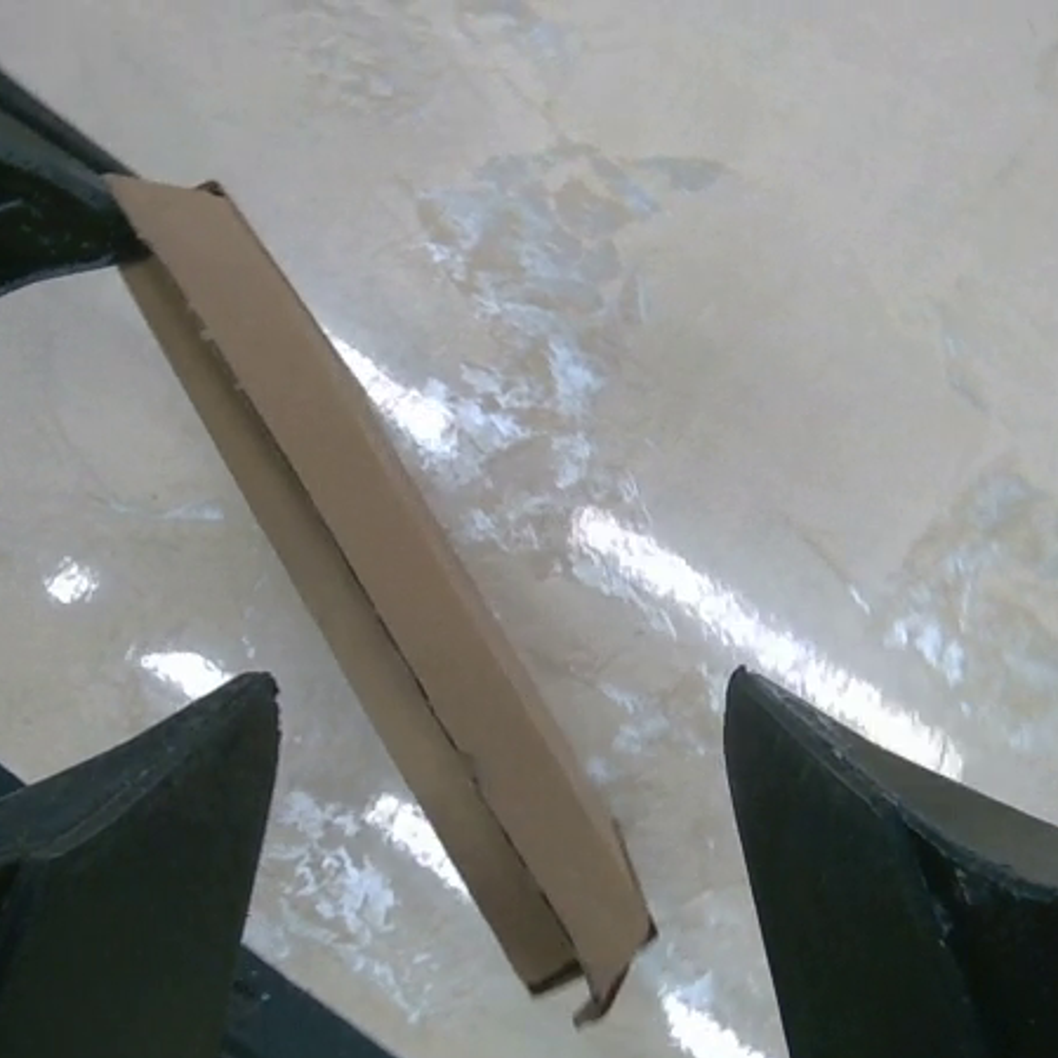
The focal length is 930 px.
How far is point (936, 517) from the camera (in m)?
0.331
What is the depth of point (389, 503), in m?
0.206
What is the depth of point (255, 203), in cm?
35.8
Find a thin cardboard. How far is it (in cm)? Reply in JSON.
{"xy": [474, 741], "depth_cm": 19.5}
